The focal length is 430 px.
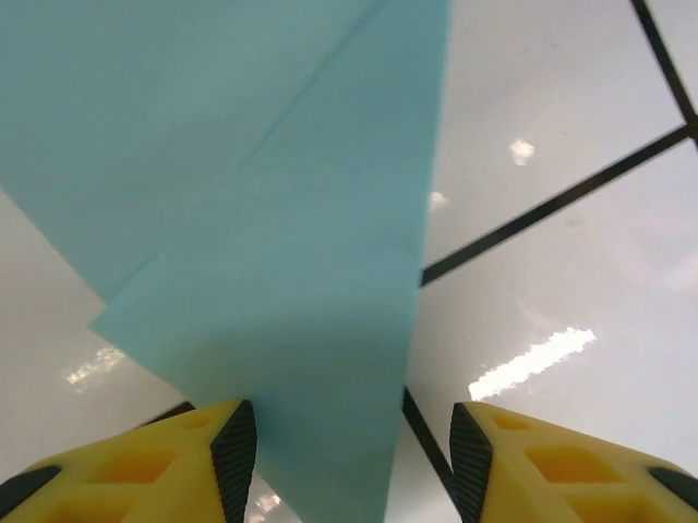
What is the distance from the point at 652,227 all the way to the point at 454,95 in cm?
6.3

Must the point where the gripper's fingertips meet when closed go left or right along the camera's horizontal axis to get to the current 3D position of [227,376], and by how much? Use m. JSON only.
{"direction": "left", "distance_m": 0.030}

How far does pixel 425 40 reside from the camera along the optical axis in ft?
0.342

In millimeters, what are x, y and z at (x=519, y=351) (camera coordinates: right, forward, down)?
(44, 110, 22)

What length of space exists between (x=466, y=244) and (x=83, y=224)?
9.2cm

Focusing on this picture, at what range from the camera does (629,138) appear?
11.0 cm

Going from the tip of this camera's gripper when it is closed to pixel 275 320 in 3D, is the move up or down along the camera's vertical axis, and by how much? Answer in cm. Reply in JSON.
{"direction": "up", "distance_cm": 2.0}

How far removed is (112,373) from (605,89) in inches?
5.54

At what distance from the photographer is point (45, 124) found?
9.8cm

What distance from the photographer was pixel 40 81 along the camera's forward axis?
0.321 feet

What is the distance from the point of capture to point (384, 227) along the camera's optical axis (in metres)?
0.106

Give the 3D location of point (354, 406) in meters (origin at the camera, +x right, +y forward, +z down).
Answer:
(0.002, 0.108, 0.036)

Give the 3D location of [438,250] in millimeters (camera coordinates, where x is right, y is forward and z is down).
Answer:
(23, 107, -3)

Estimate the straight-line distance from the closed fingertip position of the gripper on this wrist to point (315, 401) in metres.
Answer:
0.016

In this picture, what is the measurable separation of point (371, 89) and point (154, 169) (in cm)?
5.5

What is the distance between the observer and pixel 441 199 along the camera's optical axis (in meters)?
0.107

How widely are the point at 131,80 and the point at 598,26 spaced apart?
0.115m

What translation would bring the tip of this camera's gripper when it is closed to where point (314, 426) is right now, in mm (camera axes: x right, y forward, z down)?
(-9, 13, 6)

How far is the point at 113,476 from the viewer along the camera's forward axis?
6.6 centimetres

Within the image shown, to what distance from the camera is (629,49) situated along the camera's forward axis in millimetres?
108

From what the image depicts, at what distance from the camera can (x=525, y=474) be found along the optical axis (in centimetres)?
6.1

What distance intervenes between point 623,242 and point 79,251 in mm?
135
